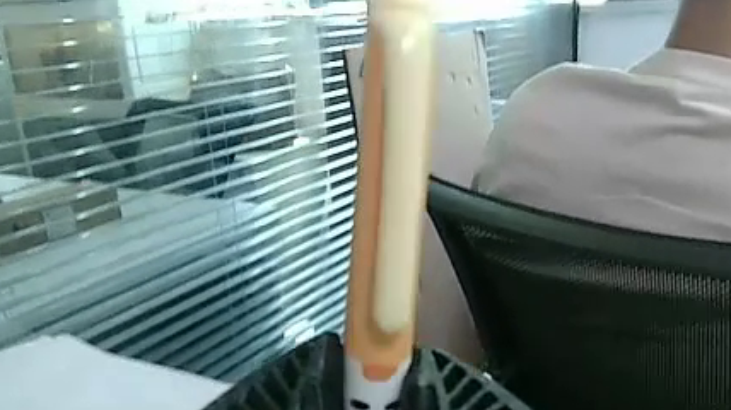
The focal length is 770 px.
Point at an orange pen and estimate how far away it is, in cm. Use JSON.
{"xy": [393, 154], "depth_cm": 12.4}
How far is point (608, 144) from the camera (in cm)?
53.6
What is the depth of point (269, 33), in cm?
113.6
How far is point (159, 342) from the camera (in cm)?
100.7
